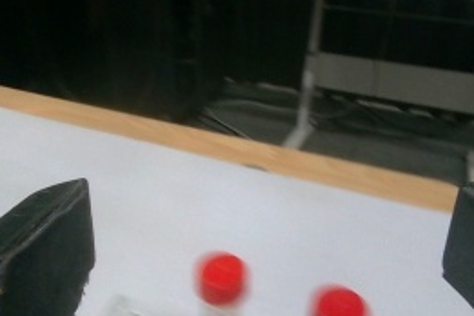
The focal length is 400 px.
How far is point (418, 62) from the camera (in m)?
1.862
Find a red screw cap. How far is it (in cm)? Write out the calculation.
Location: (222, 267)
Endpoints: (221, 253), (221, 304)
Apparent span = 304 - 253 = 51 px
Actual span ≈ 2.1 cm
Distance = focal length * actual span / apparent span = 400 * 2.1 / 51 = 16.5 cm
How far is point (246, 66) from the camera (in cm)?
229.2
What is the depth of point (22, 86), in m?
1.669
